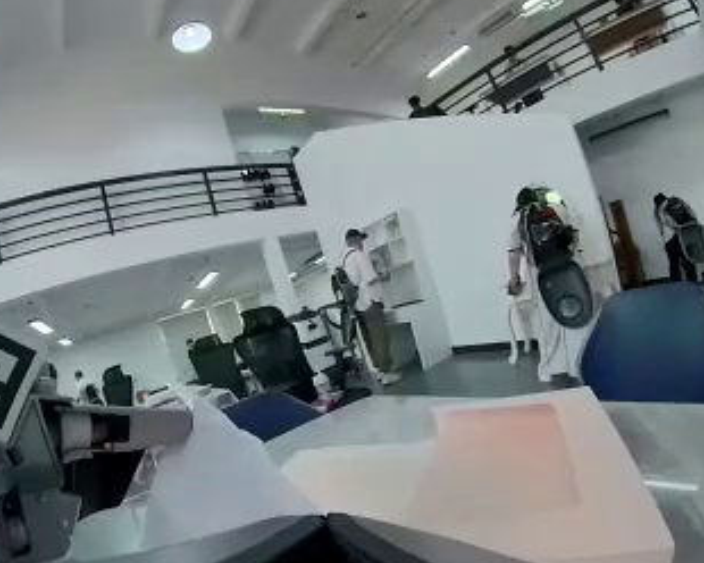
### What is the depth value of pixel column 580, row 223? (Unit: feet)
9.6

### What is the depth value of pixel column 44, row 421? (Unit: feet)
0.5

### What is the depth value of pixel column 362, row 209? (Unit: feet)
15.9

